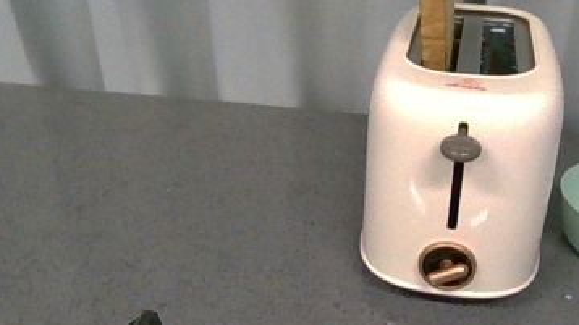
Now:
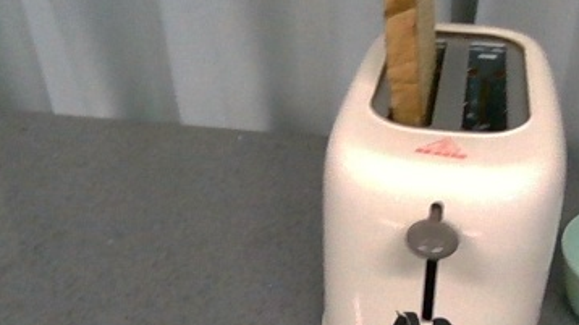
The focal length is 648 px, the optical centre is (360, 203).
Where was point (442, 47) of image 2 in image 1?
[460, 22]
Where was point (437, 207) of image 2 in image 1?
[463, 126]
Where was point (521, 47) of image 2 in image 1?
[526, 21]
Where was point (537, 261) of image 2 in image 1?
[542, 175]
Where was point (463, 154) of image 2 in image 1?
[483, 87]
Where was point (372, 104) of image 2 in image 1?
[407, 55]
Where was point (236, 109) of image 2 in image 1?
[272, 87]
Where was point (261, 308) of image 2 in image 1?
[304, 239]
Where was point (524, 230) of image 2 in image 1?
[531, 147]
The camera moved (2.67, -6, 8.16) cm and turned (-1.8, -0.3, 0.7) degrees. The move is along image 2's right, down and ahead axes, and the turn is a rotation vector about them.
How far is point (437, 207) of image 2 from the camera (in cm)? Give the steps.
Same point in image 1: (463, 126)
Lens distortion: small
Corrected for the turn = (463, 126) rotated by (1.8, 0.3, -0.7) degrees = (466, 104)
Shift in y = 104 − 207 = -103 px
Pixels from centre = 104 − 203 = -99 px
Depth = (focal length × move down − pixels from centre × move ahead) / shift = (648 × (-6) − (-99) × 8.16) / (-103) = (-3888 − (-807.84)) / (-103) = -3080.16 / (-103) = 29.9 cm
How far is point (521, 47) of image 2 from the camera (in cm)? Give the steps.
Same point in image 1: (526, 21)
Lens distortion: small
Corrected for the turn = (526, 21) rotated by (1.8, 0.3, -0.7) degrees = (529, -3)
Shift in y = -3 − 47 = -50 px
Pixels from centre = -3 − 203 = -206 px
Depth = (focal length × move down − pixels from centre × move ahead) / shift = (648 × (-6) − (-206) × 8.16) / (-50) = (-3888 − (-1680.96)) / (-50) = -2207.04 / (-50) = 44.1 cm
